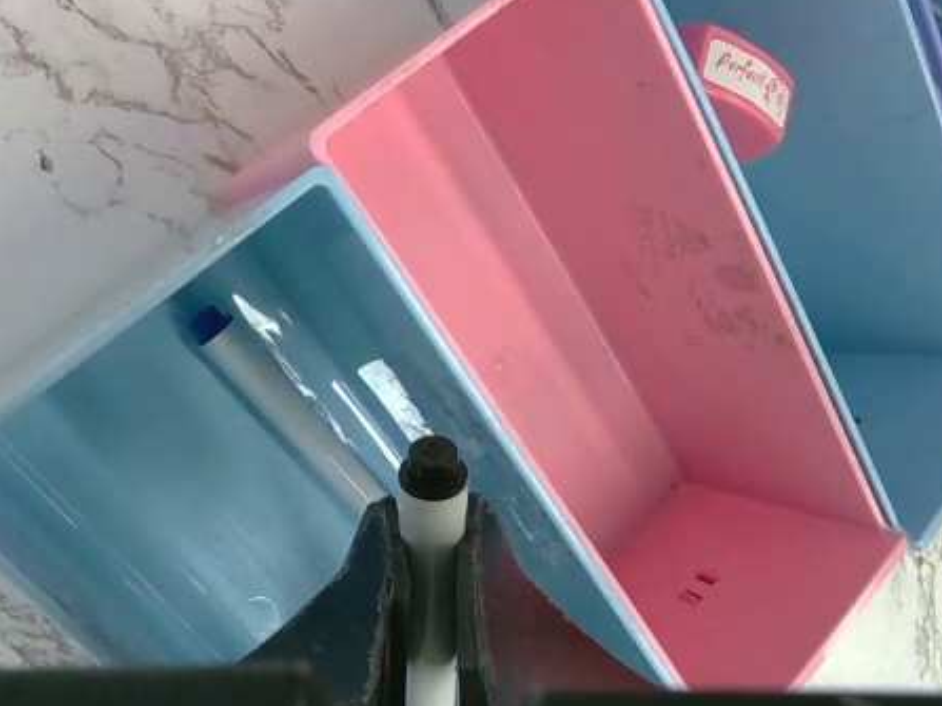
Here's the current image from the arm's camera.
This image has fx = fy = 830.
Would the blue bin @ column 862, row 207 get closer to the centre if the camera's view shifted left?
no
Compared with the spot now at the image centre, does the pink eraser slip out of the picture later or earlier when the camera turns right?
later
